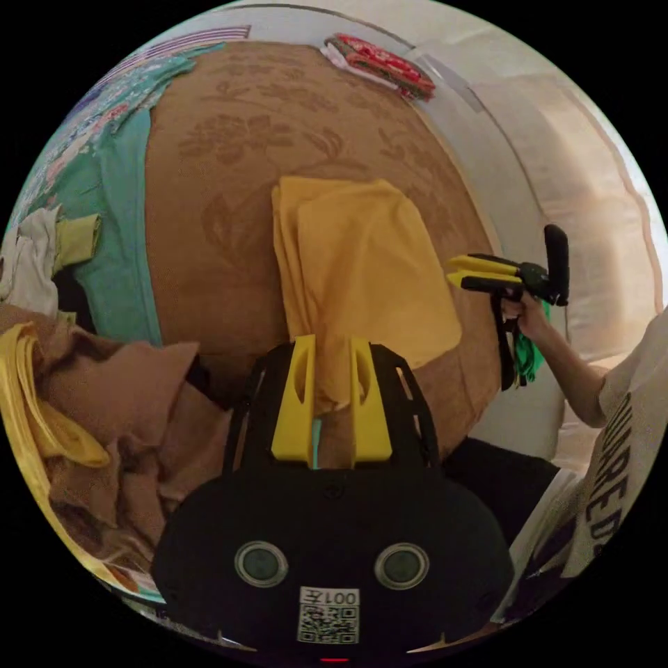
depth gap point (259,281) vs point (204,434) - 108 mm
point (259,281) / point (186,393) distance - 153 mm
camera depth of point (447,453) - 354 mm
